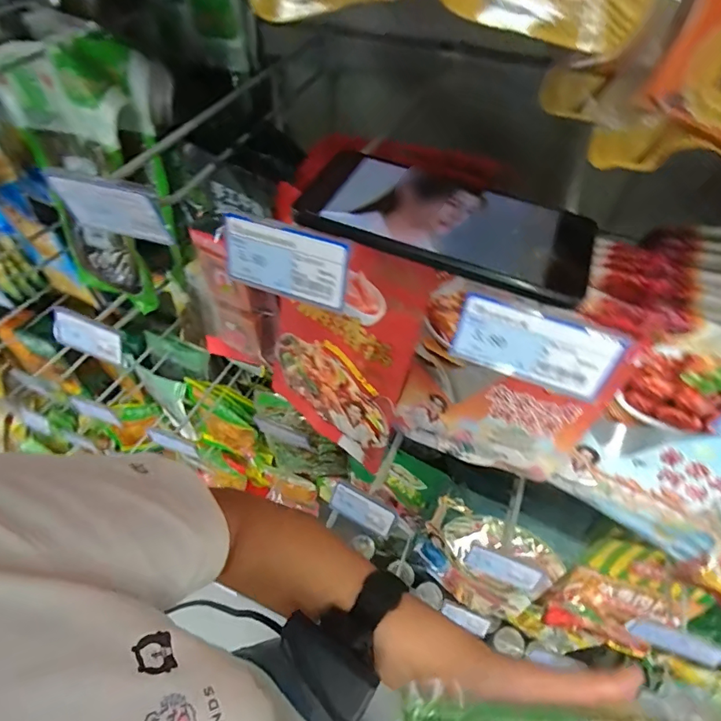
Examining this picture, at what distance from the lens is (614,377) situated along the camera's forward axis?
308 mm

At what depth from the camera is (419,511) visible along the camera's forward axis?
2.260 ft

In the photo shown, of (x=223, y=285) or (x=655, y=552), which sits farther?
(x=655, y=552)

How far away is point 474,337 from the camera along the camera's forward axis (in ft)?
0.814

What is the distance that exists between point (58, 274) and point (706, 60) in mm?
933

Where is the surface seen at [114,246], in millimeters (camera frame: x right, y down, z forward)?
(-276, -128, 510)

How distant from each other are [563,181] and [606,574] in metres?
0.526

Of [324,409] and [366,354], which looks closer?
[366,354]

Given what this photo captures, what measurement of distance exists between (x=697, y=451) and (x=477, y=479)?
0.323 metres

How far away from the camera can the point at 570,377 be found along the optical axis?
239 mm

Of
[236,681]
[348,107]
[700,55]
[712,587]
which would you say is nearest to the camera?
[700,55]

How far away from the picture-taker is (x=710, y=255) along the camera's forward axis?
0.311 metres

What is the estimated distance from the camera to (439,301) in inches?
12.91

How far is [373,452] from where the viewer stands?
440 millimetres

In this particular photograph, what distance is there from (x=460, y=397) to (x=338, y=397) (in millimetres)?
115

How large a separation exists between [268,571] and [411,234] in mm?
268

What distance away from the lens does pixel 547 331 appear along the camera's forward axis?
229 millimetres

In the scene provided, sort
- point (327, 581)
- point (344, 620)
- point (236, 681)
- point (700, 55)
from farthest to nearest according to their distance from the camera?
point (327, 581), point (344, 620), point (236, 681), point (700, 55)

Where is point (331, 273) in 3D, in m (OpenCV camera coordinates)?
(-0.016, -0.048, 0.252)

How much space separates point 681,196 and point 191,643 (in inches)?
24.81

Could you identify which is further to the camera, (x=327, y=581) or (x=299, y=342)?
(x=299, y=342)

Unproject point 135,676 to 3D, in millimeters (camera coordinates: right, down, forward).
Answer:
(-98, 138, 197)

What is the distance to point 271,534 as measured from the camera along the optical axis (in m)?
0.345
